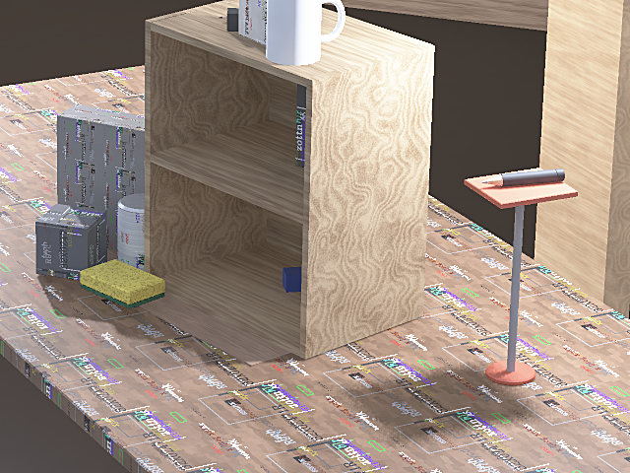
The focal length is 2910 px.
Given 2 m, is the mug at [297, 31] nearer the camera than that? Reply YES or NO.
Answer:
NO
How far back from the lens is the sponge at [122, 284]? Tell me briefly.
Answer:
That's 4.23 m.
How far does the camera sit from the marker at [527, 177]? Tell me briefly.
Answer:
It's about 3.92 m away.
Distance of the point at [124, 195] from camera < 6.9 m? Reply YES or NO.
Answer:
YES
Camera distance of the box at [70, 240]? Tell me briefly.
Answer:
Looks like 4.29 m.
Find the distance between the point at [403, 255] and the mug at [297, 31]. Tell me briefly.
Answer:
The distance is about 0.39 m.
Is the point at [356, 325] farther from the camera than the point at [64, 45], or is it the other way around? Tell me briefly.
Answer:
The point at [64, 45] sits farther back.
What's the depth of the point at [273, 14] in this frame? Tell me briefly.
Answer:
Maybe 3.96 m.
